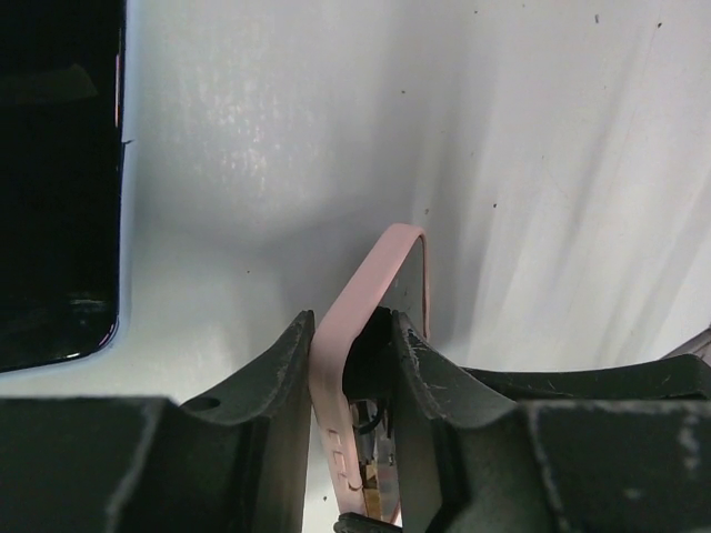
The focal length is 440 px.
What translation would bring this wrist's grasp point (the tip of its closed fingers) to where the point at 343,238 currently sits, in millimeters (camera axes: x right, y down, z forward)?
(-4, -30, 17)

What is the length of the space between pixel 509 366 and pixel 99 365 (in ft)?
0.81

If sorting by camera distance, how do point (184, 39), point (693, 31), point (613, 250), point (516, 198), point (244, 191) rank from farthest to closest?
point (613, 250), point (693, 31), point (516, 198), point (244, 191), point (184, 39)

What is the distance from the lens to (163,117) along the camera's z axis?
0.11 meters

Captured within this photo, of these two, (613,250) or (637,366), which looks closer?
(637,366)

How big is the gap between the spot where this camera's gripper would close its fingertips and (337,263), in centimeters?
2.9

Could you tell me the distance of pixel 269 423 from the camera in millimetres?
62

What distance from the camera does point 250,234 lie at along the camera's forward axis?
0.14 metres

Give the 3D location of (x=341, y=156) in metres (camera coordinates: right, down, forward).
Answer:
(-0.006, -0.040, 0.151)

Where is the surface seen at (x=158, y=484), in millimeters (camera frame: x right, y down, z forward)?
(-17, 18, 36)

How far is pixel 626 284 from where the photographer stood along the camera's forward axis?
351 mm

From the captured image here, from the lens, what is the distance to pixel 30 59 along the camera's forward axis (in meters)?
0.09

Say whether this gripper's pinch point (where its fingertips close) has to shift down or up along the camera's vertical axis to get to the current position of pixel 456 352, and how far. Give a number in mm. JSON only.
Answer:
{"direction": "down", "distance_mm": 29}

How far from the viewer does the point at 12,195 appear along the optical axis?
0.09 meters

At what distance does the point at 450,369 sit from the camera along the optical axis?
9.4 cm

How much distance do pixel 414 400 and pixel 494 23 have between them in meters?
0.15

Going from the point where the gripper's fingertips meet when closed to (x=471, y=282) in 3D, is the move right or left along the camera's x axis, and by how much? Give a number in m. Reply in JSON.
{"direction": "right", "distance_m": 0.060}

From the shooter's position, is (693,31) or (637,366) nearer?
(637,366)

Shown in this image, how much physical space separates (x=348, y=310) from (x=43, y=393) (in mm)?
92

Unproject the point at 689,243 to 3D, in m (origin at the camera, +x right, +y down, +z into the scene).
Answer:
(0.307, -0.025, 0.400)

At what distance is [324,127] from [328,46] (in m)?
0.02

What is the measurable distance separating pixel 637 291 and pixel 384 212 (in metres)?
0.31

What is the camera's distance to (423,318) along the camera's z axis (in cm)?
19.8

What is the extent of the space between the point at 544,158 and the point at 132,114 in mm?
187

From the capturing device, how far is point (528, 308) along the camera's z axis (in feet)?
0.89

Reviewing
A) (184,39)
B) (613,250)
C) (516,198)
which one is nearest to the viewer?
(184,39)

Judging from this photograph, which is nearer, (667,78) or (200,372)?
(200,372)
